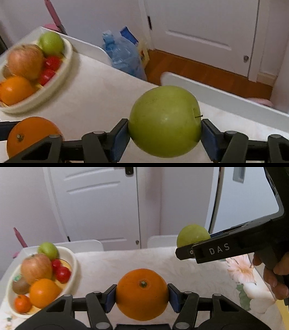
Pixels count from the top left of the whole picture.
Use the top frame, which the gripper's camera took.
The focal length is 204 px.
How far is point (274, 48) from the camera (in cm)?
103.4
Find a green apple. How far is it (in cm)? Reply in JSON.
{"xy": [165, 121], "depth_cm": 11.2}
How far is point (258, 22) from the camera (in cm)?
99.5
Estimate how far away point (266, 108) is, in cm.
19.5
